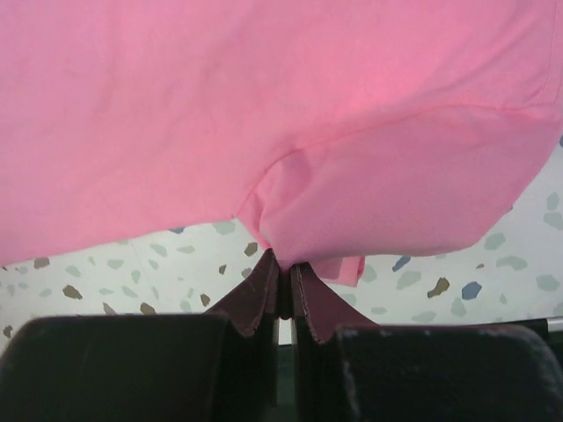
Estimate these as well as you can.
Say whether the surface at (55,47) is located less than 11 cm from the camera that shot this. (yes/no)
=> No.
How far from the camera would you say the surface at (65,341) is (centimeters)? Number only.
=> 3.2
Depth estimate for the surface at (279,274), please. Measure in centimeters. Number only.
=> 12.6
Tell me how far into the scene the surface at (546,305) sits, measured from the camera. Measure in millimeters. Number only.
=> 240
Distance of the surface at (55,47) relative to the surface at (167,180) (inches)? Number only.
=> 4.6
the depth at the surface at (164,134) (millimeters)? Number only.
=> 246
